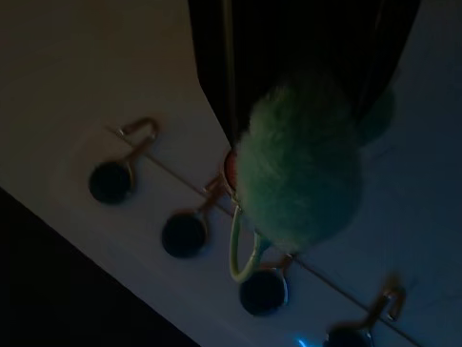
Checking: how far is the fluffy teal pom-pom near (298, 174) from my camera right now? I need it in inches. 2.7
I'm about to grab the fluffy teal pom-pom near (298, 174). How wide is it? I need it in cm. 2.3
